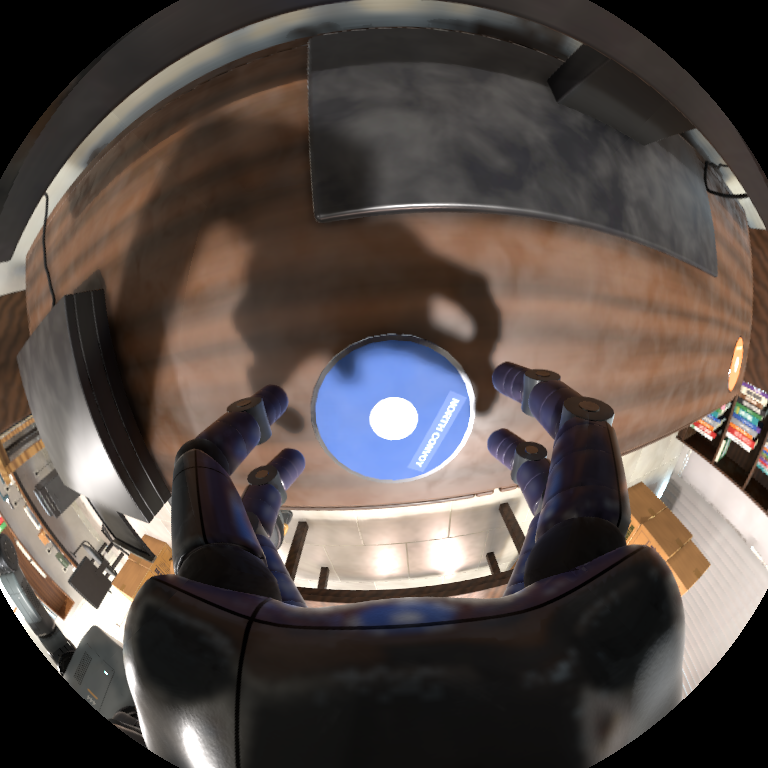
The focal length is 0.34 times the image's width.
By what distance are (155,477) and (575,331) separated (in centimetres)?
42.5

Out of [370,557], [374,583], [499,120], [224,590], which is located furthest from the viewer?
[374,583]

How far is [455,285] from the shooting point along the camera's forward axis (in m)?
0.154

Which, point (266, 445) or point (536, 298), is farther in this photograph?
point (266, 445)

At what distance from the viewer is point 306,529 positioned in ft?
3.657

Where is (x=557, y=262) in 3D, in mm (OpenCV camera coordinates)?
(124, -87, 145)

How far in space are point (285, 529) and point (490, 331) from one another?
1103mm

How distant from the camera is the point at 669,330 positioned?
0.156 metres

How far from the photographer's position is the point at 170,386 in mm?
176

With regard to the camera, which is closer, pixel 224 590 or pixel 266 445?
pixel 224 590

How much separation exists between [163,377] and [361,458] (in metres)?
0.189

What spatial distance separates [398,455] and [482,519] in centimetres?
124.0

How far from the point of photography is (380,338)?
16.4 centimetres

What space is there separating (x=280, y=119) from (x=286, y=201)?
0.076 metres

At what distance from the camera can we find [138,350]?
0.164 meters

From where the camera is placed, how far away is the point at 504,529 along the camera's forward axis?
3.882ft

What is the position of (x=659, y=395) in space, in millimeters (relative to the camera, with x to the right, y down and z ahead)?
(317, 13, 181)

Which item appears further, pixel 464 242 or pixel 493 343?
pixel 493 343

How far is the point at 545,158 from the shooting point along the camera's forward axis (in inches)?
4.25

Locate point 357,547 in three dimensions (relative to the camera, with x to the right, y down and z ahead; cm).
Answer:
(-14.1, 87.1, 120.7)

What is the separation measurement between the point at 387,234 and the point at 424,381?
9.8 centimetres

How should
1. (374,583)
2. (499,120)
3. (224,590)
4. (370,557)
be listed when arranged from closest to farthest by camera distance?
(224,590) → (499,120) → (370,557) → (374,583)

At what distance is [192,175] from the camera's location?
4.64 inches
